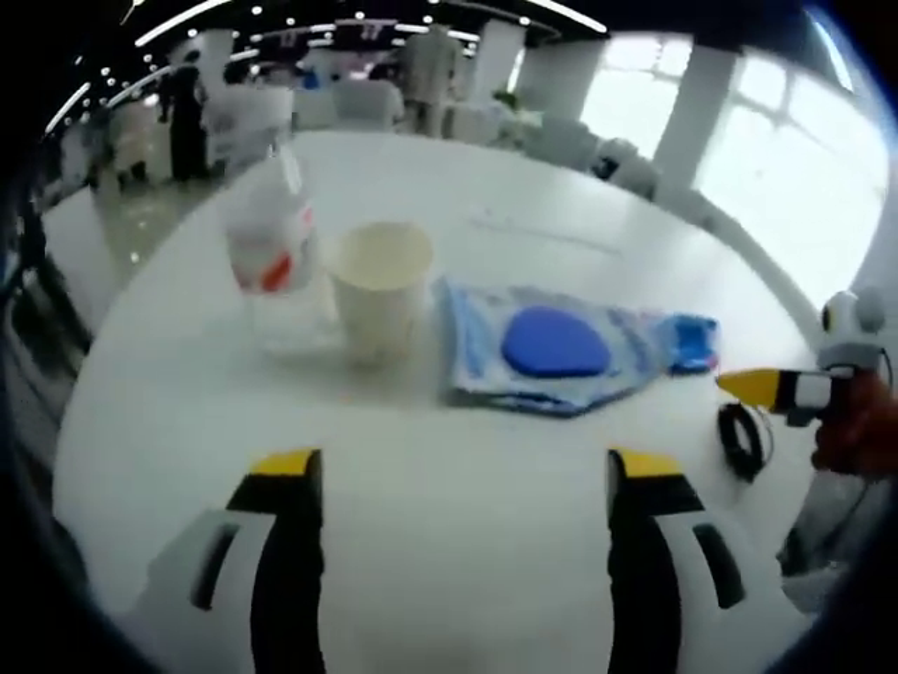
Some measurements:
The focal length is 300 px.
Query: What's the spatial distance between the paper cup at pixel column 378, row 288 and the wipes pack at pixel column 556, row 344? A rough figure will do. Use a full sentence.
Result: Taking depth into account, the paper cup and the wipes pack are 16cm apart.
Query: Need to know how long the paper cup is before moving on. A rough figure will do. Use a full sentence.
Result: Measured end to end, the paper cup is approximately 9cm.
Query: In this image, which is closer: the paper cup or the wipes pack? Use a full sentence.
Result: When the paper cup and the wipes pack are compared by distance to the camera, the closer is the paper cup.
Query: To grasp the paper cup, what opening width is needed? A rough figure will do. Use a full sentence.
Result: Measured across, the paper cup comes to 6cm.
